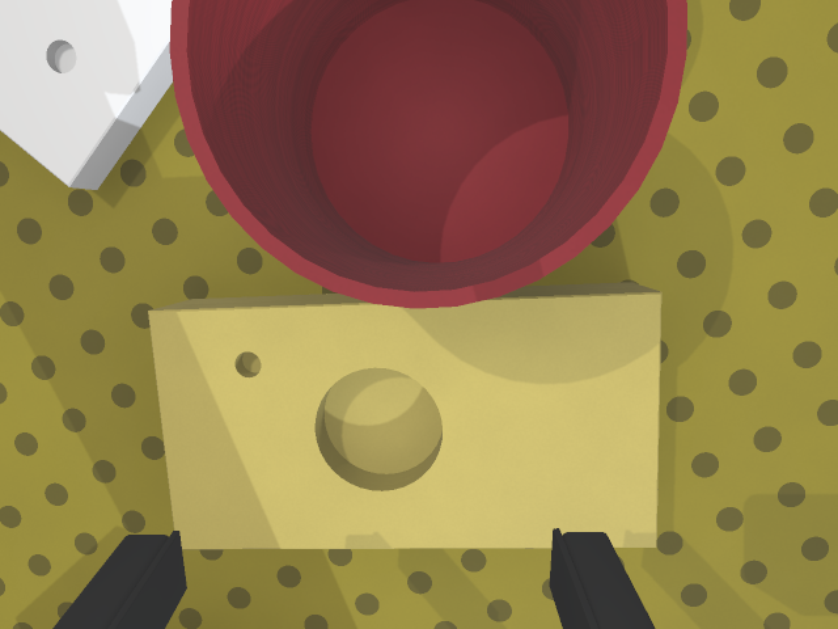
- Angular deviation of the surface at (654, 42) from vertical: 0 degrees
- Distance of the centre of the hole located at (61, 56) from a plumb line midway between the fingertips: 15.2 cm
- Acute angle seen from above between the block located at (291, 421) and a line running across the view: 3 degrees
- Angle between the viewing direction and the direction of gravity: 10 degrees
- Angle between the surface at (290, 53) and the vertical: 0 degrees
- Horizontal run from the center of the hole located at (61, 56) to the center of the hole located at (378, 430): 14.5 cm
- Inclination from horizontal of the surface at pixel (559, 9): 90 degrees
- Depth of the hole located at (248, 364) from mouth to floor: 0.6 cm
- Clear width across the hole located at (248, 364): 0.8 cm
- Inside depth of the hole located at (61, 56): 0.4 cm
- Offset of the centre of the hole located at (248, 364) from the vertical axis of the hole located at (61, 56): 10.6 cm
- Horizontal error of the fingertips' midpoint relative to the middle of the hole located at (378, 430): 0.7 cm
